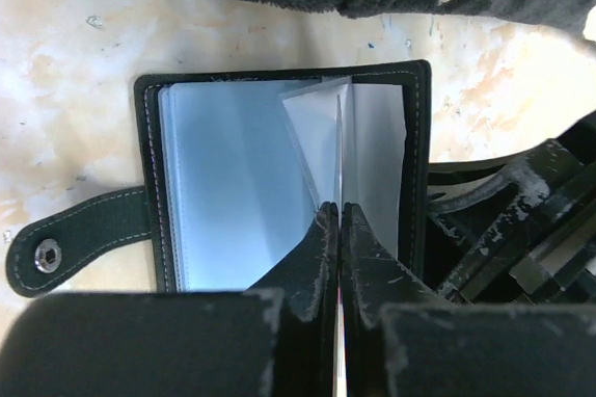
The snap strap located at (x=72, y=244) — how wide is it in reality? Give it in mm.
Looks like 21 millimeters.
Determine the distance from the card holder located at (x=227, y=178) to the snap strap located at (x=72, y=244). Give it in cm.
It's about 5.7 centimeters.
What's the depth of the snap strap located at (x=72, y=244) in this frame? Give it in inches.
Close to 6.0 inches.
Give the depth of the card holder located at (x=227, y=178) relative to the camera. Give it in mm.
Maybe 174 millimeters.
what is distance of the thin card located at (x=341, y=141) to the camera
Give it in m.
It's 0.157 meters away.
